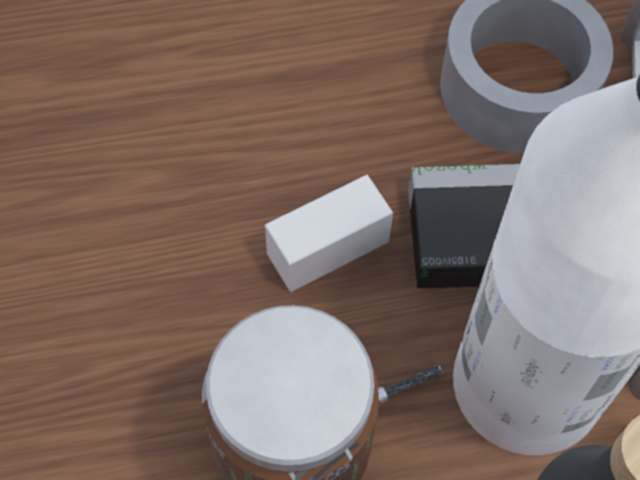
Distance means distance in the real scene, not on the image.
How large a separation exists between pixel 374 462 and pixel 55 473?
179 millimetres

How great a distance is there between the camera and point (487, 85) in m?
0.685

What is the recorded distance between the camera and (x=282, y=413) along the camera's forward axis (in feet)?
1.751

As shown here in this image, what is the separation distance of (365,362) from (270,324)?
51 mm

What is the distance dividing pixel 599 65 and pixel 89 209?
0.331 m

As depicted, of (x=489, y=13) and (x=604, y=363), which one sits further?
(x=489, y=13)

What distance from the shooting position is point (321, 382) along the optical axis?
1.775 feet

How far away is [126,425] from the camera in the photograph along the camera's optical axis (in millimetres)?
634

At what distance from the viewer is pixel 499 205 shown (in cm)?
66.8

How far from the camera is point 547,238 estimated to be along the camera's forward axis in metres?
0.430

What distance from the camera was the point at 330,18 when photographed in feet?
2.518

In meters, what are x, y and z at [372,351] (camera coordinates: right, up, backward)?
(0.031, -0.066, -0.656)

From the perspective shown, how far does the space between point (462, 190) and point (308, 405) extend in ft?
0.649

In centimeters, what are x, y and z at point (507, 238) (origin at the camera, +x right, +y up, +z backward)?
(8.0, 0.1, -47.4)

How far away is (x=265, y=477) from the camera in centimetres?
53.9

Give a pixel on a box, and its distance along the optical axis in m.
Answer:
(328,232), 0.647 m

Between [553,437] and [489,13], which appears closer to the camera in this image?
[553,437]

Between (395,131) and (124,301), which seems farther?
(395,131)
